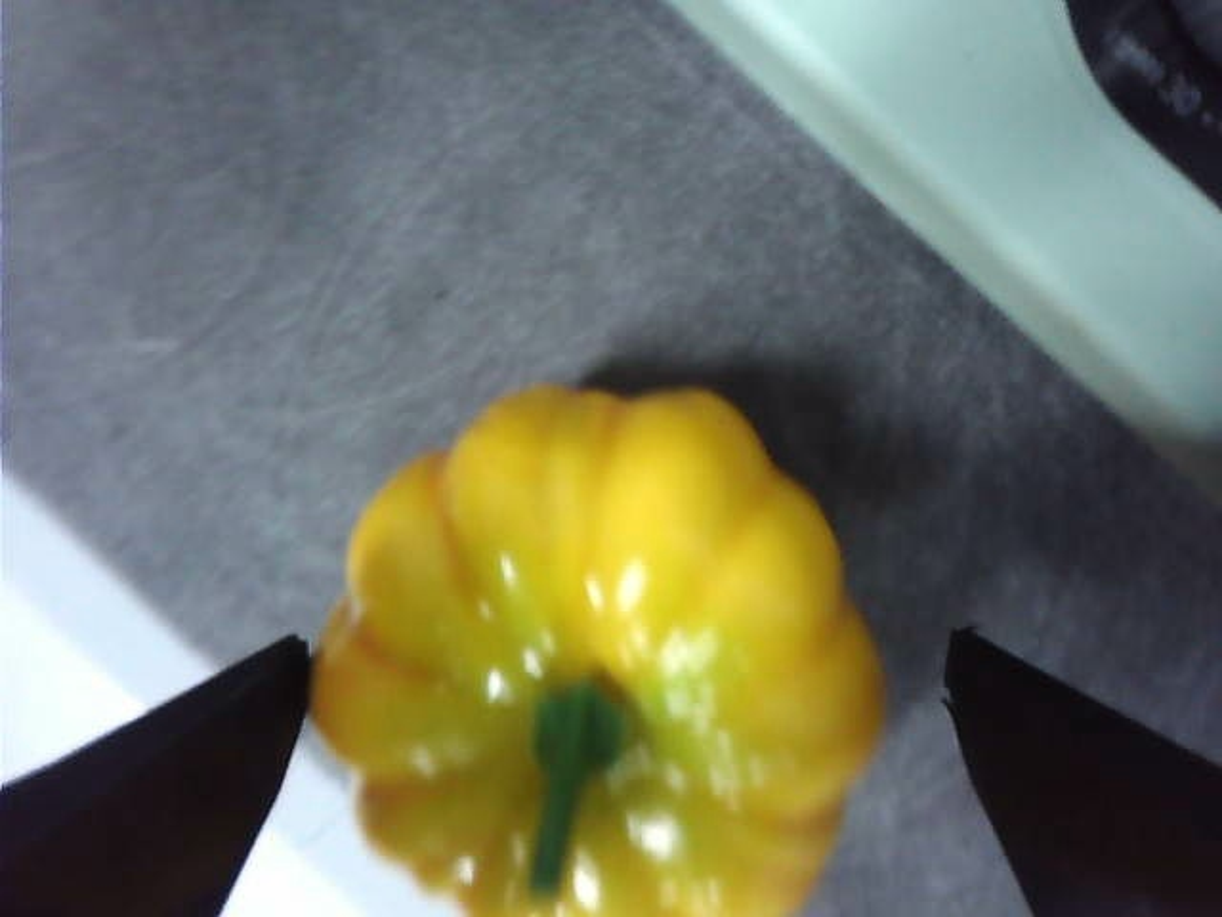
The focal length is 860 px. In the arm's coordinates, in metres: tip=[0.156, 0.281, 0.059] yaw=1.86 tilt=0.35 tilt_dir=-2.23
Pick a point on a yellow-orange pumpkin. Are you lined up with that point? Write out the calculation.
Yellow-orange pumpkin: pixel (594, 640)
Going straight down, the gripper lands at: (633, 662)
Gap right in the image ~ -0.002 m
Gap up in the image ~ 0.007 m
Image right, in the arm's axes = (cos(yaw), sin(yaw)) = (cos(1.86), sin(1.86)) = (-0.285, 0.958)
Image up, in the arm's axes = (-sin(yaw), cos(yaw)) = (-0.958, -0.285)
Move = gap right * image right + gap up * image up = -0.002 * (-0.285, 0.958) + 0.007 * (-0.958, -0.285) = (-0.006, -0.004) m
Target = tip + move = (0.156, 0.281) + (-0.006, -0.004) = (0.150, 0.277) m
Length of the move = sqrt((-0.006)**2 + (-0.004)**2) = 0.007 m
Lined up (within 0.02 m)? 0.007 < 0.02, so yes
